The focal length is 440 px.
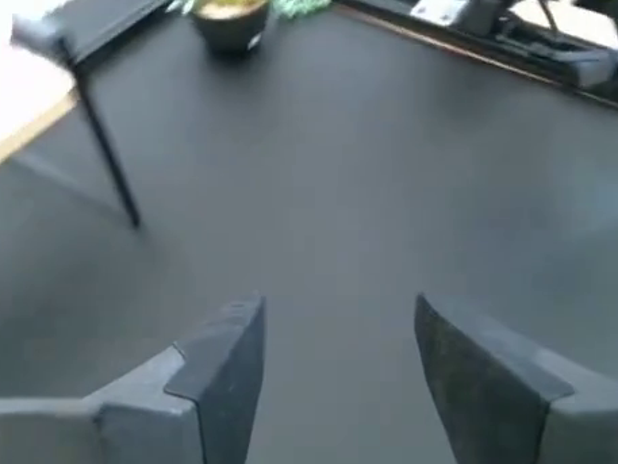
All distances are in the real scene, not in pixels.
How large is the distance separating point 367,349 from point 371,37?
432 millimetres

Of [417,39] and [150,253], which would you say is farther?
[417,39]

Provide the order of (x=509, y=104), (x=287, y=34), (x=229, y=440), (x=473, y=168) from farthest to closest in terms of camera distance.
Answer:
(x=287, y=34) → (x=509, y=104) → (x=473, y=168) → (x=229, y=440)

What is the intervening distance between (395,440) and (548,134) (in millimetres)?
375

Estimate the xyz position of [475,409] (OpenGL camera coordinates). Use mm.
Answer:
(29, -31, -77)

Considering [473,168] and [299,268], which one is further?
[473,168]

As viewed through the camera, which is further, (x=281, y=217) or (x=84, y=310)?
(x=281, y=217)

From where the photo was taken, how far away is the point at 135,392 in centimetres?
6.0

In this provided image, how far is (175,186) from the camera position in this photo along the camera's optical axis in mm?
428

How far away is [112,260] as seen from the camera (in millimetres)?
376

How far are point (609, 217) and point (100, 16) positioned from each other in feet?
2.110

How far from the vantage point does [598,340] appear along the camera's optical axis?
35.2 cm

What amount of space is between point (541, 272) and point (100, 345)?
0.373 m

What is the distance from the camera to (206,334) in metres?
0.080

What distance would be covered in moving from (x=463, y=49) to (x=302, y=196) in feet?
1.040

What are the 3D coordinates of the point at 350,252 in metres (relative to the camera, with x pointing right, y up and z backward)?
(0.037, -0.018, -0.391)

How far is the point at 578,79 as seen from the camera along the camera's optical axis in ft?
1.269

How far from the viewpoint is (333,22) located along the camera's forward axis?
606 mm

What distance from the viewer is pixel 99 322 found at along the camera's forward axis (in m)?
0.343

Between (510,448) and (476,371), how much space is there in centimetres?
1.3

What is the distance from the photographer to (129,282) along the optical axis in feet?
1.198

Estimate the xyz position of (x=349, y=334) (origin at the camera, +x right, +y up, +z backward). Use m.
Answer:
(0.032, -0.081, -0.346)

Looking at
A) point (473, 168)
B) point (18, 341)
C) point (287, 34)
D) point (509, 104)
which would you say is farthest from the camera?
point (287, 34)
